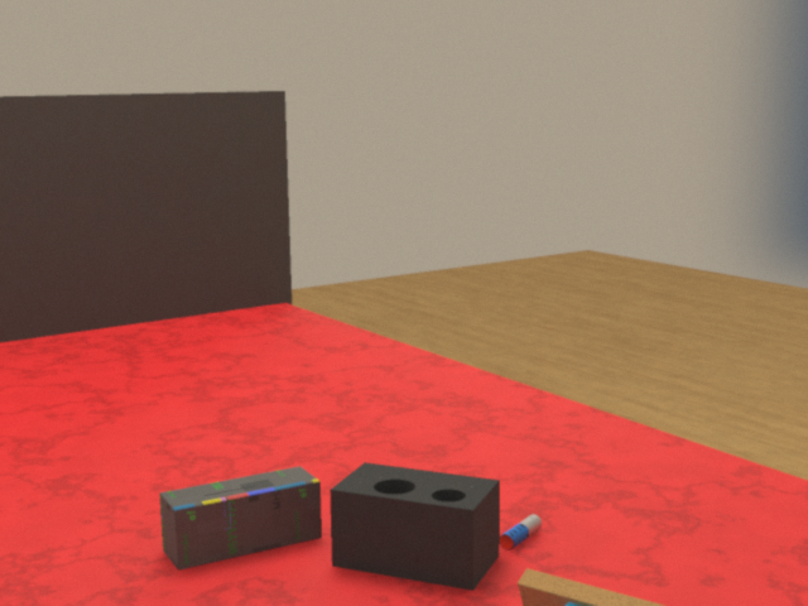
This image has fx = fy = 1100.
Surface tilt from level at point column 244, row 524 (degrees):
90
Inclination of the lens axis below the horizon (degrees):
12
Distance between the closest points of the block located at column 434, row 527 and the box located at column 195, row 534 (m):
0.032
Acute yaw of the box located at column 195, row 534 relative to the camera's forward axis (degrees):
62
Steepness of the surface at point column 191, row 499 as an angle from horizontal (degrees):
1
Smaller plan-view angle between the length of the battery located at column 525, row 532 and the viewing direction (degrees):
35
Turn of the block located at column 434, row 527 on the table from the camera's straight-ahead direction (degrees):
68
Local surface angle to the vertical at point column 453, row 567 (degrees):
0
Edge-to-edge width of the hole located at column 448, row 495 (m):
0.027
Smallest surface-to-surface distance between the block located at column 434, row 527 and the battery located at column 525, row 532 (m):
0.013
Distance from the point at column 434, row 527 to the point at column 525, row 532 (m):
0.115
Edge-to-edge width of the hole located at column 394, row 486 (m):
0.034
